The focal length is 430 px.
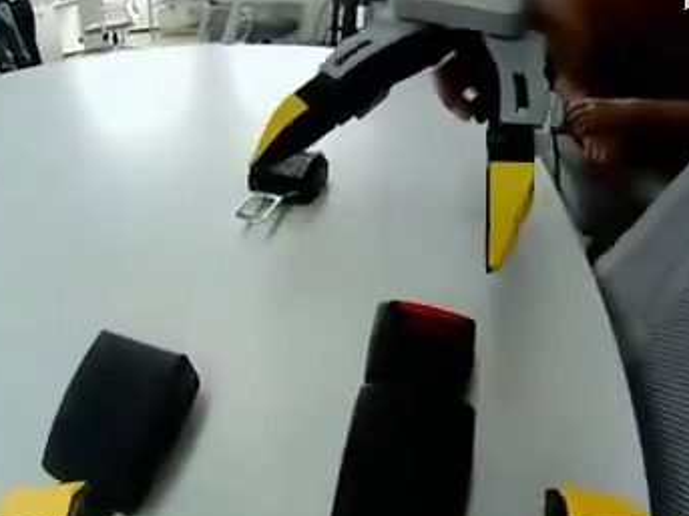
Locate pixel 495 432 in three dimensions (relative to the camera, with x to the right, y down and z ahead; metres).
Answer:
(0.075, 0.084, 0.187)

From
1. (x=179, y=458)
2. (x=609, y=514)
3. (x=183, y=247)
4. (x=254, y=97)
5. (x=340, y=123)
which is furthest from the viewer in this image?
(x=254, y=97)

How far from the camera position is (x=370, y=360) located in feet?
0.633

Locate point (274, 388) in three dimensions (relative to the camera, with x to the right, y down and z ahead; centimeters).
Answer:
(-3.3, 6.3, 19.5)

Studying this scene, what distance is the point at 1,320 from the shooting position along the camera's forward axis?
201 mm

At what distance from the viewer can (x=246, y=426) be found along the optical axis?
0.179m

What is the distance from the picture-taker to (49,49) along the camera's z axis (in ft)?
8.889

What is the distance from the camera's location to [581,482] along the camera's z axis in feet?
0.545

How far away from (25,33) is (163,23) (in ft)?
5.562

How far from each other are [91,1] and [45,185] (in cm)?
401.9

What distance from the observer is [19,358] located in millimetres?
185

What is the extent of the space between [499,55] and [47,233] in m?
0.323

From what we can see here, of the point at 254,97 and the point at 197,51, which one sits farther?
the point at 197,51

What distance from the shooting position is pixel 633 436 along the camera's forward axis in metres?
0.185

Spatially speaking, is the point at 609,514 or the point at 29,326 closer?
the point at 609,514

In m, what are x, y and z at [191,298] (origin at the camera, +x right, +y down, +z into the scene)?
(-0.088, 0.023, 0.232)

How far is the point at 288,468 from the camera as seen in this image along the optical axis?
0.546ft

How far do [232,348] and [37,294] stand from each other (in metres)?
0.142

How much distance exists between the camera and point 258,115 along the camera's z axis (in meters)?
0.417

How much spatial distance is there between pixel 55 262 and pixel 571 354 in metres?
0.340

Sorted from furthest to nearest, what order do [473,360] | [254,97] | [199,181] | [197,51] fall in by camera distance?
[197,51] > [254,97] > [199,181] > [473,360]

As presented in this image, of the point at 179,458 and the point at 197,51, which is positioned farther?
the point at 197,51

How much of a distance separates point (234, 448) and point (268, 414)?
0.023 metres
